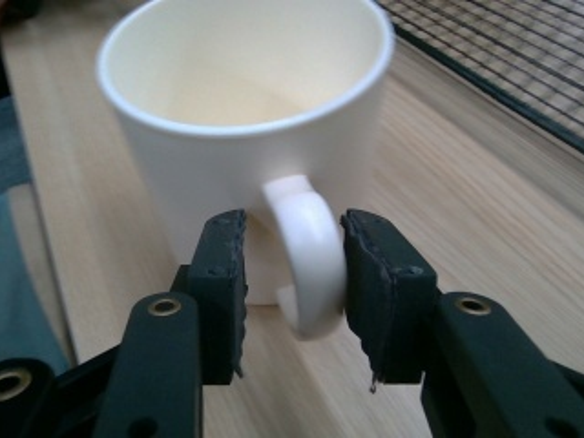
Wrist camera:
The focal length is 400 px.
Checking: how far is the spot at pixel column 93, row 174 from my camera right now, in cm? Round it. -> roughly 21 centimeters
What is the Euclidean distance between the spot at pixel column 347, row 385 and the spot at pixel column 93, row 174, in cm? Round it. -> roughly 16 centimeters
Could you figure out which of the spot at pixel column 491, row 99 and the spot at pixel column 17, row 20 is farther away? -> the spot at pixel column 17, row 20
